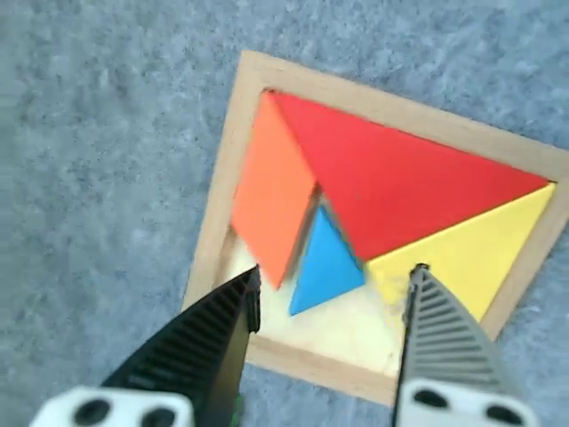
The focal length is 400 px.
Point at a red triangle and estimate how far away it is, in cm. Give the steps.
Location: (396, 187)
Endpoints: (371, 257), (410, 135)
Apparent size = √((410 − 371)² + (257 − 135)²) = 128 px
Physical size ≈ 4.5 cm
Distance = focal length × physical size / apparent size = 400 × 4.5 / 128 = 14.1 cm
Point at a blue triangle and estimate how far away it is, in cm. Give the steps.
Location: (331, 271)
Endpoints: (303, 259), (363, 276)
Apparent size = √((363 − 303)² + (276 − 259)²) = 62 px
Physical size ≈ 2.3 cm
Distance = focal length × physical size / apparent size = 400 × 2.3 / 62 = 14.8 cm
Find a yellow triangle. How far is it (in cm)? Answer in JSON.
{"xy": [471, 255], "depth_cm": 14.1}
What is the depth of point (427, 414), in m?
0.069
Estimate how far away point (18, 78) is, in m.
0.143
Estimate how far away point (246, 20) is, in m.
0.128
